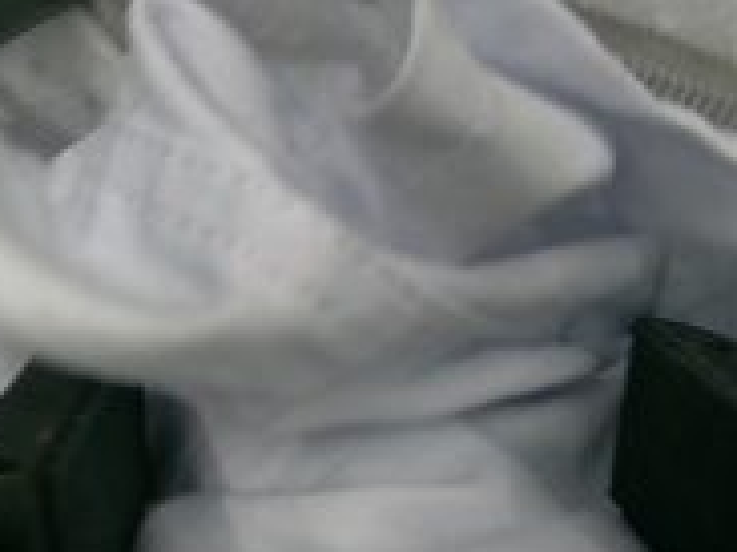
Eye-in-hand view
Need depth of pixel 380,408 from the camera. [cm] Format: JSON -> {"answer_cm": 10}
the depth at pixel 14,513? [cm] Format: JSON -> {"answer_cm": 7}
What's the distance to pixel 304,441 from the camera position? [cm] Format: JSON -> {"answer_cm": 9}
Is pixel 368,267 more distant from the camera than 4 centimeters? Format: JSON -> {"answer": true}
